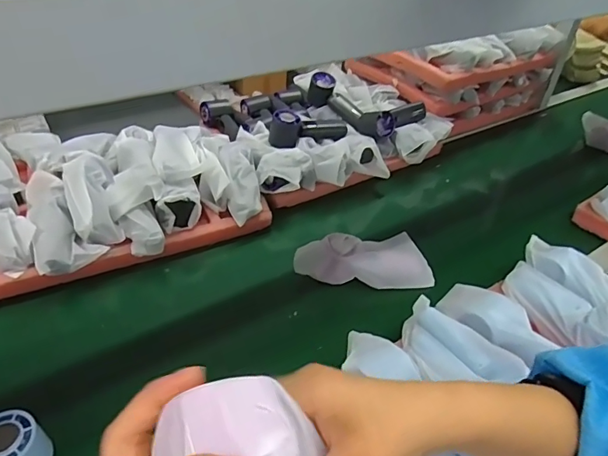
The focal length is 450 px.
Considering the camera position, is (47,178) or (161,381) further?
(47,178)

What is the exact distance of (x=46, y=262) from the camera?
22.99 inches

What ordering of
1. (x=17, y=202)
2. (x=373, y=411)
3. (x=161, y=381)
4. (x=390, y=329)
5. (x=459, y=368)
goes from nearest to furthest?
(x=161, y=381)
(x=373, y=411)
(x=459, y=368)
(x=390, y=329)
(x=17, y=202)

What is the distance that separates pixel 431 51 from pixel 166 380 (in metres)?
0.96

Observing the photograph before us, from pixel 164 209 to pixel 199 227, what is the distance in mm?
60

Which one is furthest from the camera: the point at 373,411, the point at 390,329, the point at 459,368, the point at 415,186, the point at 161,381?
the point at 415,186

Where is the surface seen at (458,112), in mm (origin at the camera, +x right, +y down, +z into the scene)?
(350, -261, 1025)

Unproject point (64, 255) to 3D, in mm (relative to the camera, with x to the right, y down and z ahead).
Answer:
(-321, 37, 605)

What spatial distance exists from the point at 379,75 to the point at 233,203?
0.59 meters

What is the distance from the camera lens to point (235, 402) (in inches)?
7.59

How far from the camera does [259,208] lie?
2.459ft

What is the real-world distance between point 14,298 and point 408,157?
0.71 meters

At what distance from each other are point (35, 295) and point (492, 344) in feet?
2.00

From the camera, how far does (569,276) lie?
60.8 centimetres

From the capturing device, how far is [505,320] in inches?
21.04

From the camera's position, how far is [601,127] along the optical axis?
102.2 cm

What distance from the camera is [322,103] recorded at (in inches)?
37.71

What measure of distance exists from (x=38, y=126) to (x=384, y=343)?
2.35m

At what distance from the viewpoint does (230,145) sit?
2.635 ft

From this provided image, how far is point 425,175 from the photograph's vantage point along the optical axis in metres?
0.97

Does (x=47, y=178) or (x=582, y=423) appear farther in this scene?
(x=47, y=178)

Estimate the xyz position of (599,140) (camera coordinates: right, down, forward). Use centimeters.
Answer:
(67.3, -19.9, 103.0)
